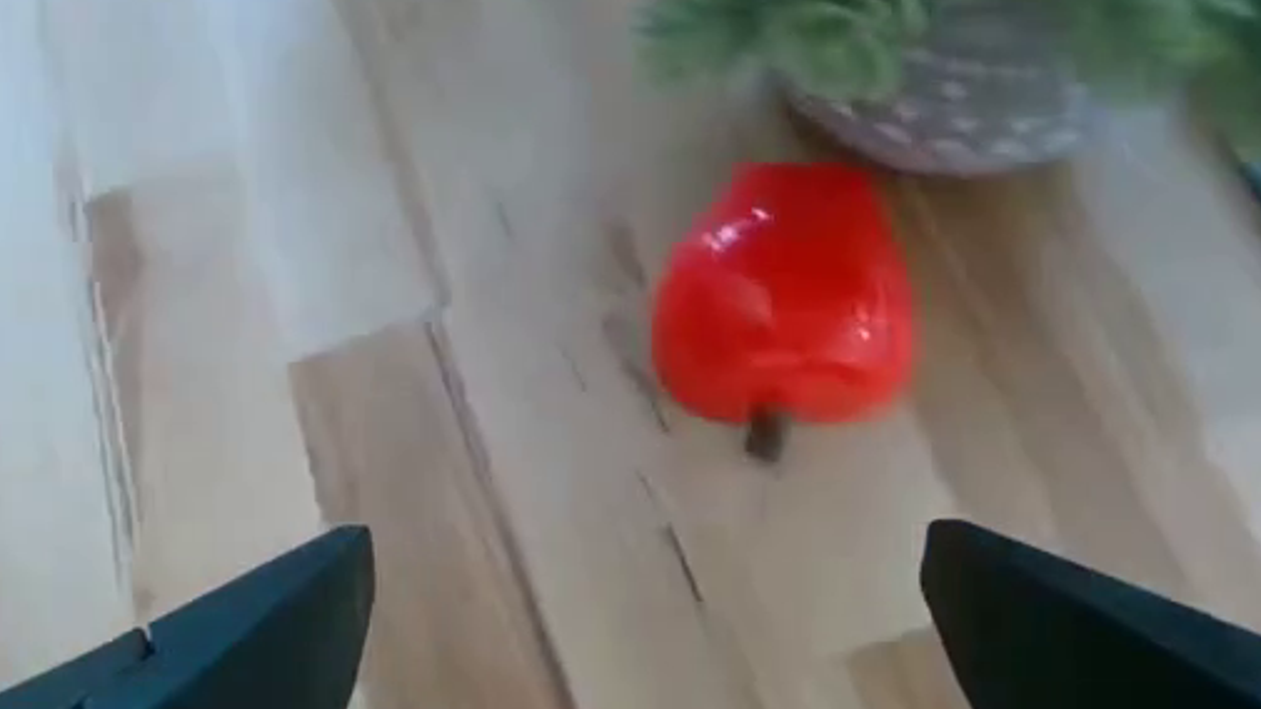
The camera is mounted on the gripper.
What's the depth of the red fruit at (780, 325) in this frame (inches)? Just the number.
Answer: 6.3
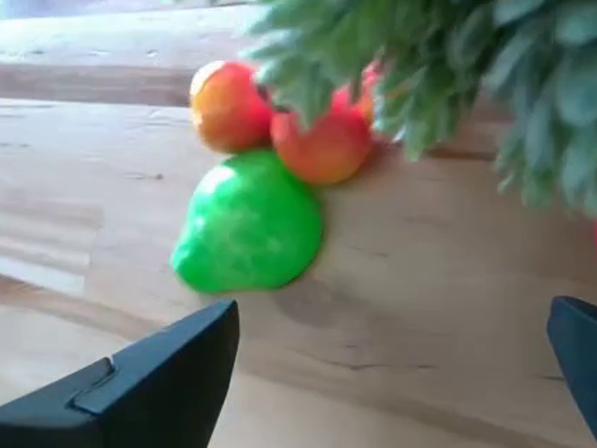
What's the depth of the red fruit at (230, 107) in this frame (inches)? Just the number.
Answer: 5.9
